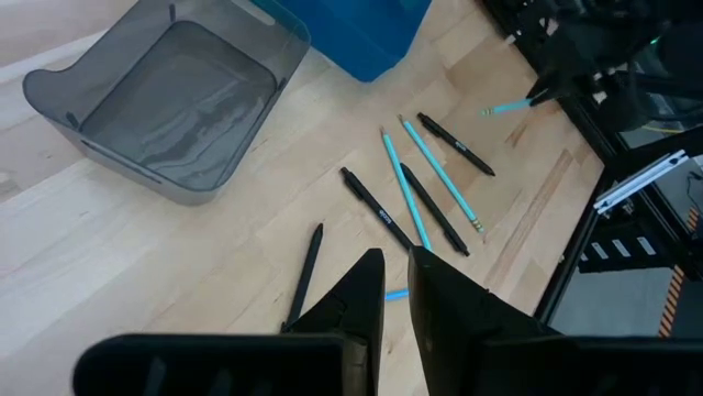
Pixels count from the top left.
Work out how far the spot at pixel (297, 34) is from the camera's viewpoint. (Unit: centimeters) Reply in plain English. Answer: The z-distance from the camera to the spot at pixel (297, 34) is 33.8cm.
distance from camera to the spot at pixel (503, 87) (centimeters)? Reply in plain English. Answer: The range from the camera to the spot at pixel (503, 87) is 58.3cm.
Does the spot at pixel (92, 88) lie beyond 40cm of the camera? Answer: no
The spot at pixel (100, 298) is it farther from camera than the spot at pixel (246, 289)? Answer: no
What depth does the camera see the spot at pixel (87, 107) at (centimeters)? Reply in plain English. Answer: The spot at pixel (87, 107) lies at roughly 29.8cm from the camera.
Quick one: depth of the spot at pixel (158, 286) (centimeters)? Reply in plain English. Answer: The camera's distance to the spot at pixel (158, 286) comes out to 30.0cm.
